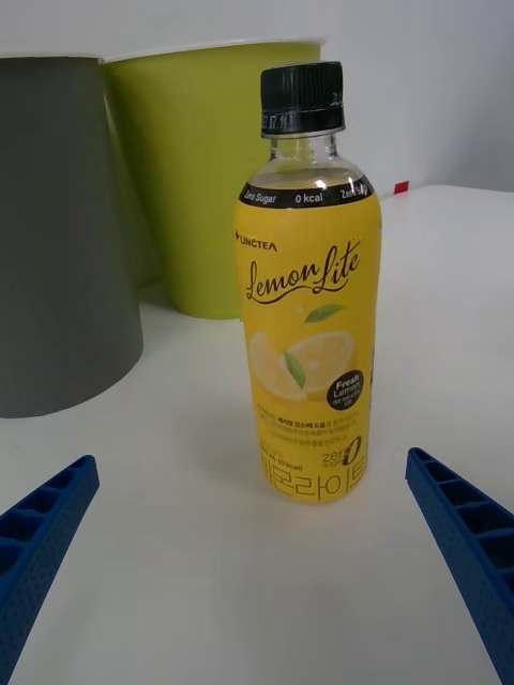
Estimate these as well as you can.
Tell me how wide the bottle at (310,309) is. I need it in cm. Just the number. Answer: 6.0
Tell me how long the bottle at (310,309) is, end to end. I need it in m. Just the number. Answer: 0.199
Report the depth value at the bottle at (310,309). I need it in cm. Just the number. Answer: 16.8
